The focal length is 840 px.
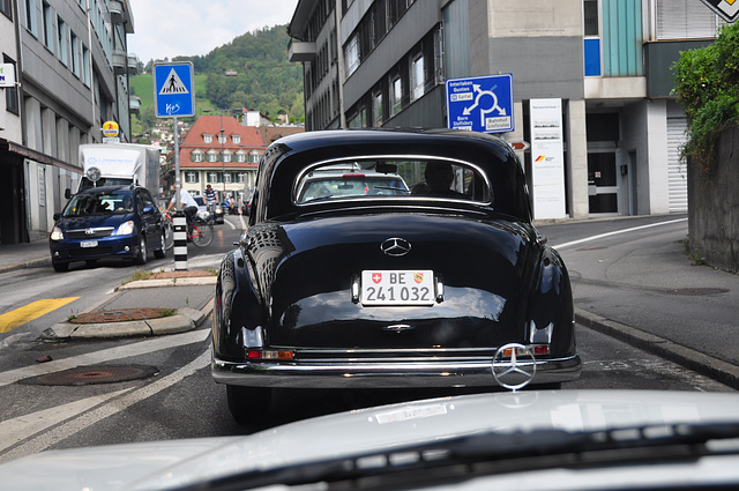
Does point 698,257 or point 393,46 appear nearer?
point 698,257

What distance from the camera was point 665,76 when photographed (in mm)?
29516

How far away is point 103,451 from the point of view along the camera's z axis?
2244 mm

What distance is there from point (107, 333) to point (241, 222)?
3921 centimetres

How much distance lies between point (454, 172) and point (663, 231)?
16.0 m

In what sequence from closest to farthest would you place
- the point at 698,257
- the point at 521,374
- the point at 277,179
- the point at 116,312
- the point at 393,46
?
the point at 521,374 → the point at 277,179 → the point at 116,312 → the point at 698,257 → the point at 393,46

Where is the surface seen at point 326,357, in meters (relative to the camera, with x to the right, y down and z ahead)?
(-0.21, 0.55, 4.14)

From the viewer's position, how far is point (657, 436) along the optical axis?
1196 millimetres

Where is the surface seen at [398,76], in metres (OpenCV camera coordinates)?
(1.33, -7.64, 38.09)

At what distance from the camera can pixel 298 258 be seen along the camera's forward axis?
171 inches

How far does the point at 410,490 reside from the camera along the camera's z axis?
3.53ft

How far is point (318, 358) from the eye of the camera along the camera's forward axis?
4.14 meters

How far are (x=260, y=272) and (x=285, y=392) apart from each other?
1560mm

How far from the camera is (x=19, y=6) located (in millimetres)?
29703

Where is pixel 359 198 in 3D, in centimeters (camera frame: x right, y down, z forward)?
(-6, -29, 520)

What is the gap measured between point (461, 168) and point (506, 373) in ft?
5.81

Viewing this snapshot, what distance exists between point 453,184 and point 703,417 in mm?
4093

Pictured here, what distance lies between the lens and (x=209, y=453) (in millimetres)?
1568

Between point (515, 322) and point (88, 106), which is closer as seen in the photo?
point (515, 322)

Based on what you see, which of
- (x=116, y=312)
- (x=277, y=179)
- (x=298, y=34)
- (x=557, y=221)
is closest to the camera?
(x=277, y=179)

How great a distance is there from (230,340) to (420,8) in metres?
31.1

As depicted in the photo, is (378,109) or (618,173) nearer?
(618,173)

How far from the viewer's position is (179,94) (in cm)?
1300
